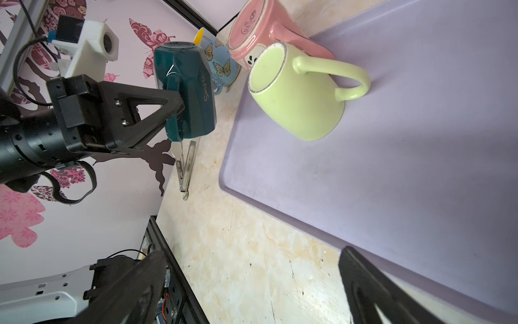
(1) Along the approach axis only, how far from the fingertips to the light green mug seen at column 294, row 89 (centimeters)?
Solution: roughly 13.3 cm
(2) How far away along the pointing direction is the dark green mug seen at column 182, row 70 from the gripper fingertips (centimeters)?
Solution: roughly 18.5 cm
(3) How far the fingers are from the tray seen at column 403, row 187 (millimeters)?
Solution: roughly 156 mm
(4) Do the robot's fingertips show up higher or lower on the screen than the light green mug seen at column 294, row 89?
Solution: lower
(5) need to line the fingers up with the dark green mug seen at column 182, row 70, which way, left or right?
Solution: left
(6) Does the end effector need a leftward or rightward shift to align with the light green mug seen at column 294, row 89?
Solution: right
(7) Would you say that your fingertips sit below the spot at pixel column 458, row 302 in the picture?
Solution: no
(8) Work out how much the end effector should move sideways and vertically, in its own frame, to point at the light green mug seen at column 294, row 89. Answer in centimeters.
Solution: 4.1 cm right and 6.2 cm up
